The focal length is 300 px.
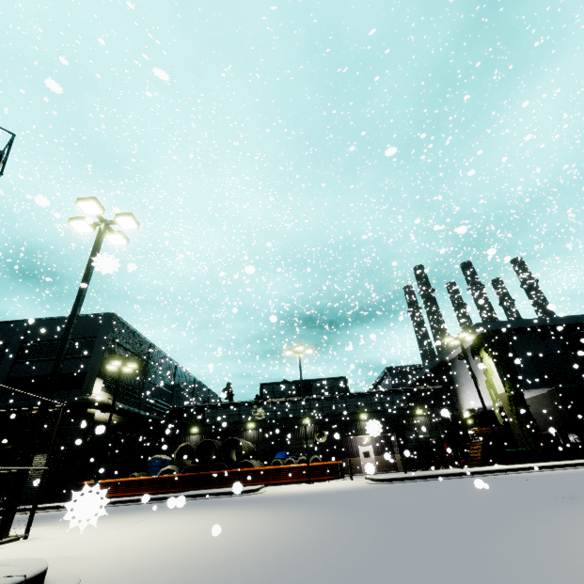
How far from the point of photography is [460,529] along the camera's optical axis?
5186 millimetres

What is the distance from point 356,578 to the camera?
332 cm

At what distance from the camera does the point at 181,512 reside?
11.3 meters

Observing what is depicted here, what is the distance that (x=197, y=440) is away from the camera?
31616 mm

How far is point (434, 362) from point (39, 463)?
3783 cm

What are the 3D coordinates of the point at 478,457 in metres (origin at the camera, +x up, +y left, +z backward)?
(-12.88, -14.41, -23.06)

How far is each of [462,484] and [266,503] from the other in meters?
8.62

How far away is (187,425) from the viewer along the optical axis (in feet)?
106

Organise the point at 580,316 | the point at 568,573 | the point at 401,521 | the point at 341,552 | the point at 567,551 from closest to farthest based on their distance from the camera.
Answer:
the point at 568,573, the point at 567,551, the point at 341,552, the point at 401,521, the point at 580,316

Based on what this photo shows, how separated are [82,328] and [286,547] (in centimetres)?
3054

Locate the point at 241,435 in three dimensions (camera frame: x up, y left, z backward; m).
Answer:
(-15.26, 5.34, -31.63)

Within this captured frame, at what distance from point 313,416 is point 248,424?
6.99 metres

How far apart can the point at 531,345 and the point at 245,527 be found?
28.8m

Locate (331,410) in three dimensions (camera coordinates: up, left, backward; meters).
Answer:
(-12.99, -4.30, -32.58)

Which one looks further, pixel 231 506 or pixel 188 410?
pixel 188 410

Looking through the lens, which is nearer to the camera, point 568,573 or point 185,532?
point 568,573

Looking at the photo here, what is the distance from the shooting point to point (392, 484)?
16.4 meters

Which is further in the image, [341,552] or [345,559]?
[341,552]

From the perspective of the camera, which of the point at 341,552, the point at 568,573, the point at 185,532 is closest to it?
the point at 568,573

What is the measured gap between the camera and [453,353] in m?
30.6

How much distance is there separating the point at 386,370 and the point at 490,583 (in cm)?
5447

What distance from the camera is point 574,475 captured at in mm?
13271

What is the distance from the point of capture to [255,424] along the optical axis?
105 ft
